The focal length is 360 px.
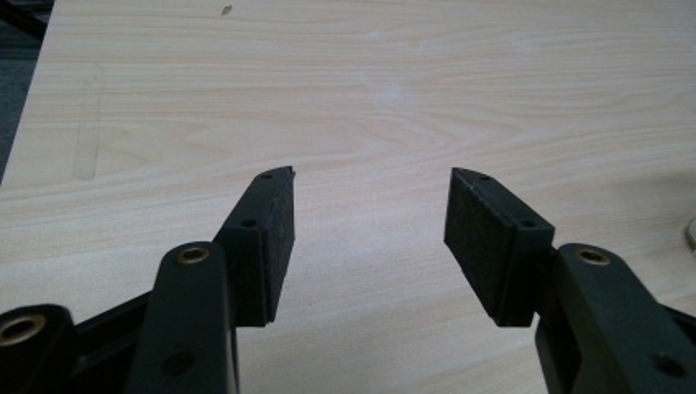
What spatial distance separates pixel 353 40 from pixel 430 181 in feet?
0.46

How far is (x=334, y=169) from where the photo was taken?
20.3cm

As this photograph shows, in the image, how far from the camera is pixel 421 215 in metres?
0.20

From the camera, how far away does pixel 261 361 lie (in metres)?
0.14

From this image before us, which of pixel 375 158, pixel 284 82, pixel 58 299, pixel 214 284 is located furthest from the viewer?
pixel 284 82

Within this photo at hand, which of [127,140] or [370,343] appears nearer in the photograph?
[370,343]

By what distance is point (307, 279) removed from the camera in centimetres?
16.3

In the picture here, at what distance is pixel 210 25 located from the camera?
258mm

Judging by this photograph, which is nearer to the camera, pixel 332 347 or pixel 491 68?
pixel 332 347

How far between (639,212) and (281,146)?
23.4cm

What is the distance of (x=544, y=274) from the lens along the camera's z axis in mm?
79

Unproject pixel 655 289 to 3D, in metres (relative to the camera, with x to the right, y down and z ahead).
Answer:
(0.172, 0.052, 0.198)

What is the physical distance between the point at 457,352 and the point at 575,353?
9.8 cm

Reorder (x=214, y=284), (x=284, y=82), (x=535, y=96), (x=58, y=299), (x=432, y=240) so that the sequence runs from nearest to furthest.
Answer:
(x=214, y=284) < (x=58, y=299) < (x=432, y=240) < (x=284, y=82) < (x=535, y=96)

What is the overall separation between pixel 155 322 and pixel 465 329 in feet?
0.47

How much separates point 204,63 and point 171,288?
0.21m

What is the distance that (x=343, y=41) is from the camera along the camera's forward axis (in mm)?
277

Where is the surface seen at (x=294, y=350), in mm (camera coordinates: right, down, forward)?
(-22, 63, 145)

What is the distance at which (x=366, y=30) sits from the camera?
0.962 ft

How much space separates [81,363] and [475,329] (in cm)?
15.2

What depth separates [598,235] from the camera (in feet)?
0.70

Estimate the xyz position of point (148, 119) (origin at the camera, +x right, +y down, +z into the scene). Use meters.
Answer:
(-0.112, -0.044, 0.199)

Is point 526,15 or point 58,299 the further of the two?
point 526,15
